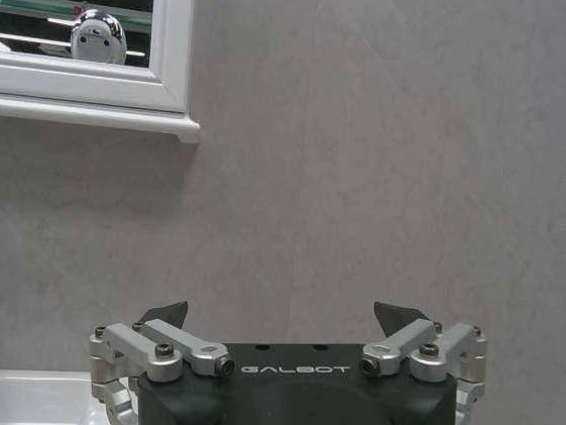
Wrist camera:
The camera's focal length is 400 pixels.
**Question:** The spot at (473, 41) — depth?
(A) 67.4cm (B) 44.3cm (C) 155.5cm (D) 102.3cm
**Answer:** A

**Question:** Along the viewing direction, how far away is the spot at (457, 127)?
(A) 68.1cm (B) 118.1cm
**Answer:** A

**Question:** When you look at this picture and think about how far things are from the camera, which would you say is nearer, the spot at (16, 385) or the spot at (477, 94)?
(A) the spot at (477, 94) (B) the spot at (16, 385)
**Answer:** B

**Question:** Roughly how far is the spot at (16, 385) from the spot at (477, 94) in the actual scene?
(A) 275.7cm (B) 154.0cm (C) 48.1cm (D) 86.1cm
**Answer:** D

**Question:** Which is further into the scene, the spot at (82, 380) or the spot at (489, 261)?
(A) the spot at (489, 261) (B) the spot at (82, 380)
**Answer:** A

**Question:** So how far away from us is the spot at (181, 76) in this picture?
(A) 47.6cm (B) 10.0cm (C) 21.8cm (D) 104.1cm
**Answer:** A

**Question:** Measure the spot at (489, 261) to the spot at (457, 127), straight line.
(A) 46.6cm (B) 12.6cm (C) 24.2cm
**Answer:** C

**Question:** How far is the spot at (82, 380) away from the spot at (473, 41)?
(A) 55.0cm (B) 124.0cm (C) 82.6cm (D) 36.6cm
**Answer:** C

